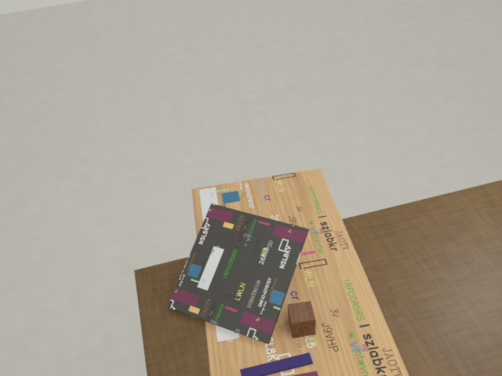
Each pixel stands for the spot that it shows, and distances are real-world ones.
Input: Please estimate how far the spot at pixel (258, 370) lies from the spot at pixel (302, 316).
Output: 3 in
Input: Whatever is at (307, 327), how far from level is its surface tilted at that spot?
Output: 90 degrees
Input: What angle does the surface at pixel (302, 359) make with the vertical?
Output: 89 degrees
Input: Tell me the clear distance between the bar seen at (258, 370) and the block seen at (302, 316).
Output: 1 in
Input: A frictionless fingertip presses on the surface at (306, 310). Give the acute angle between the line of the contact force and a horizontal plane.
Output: 90 degrees
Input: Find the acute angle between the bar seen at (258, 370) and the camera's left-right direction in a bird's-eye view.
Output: 13 degrees
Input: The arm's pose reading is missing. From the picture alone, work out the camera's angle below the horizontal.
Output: 38 degrees
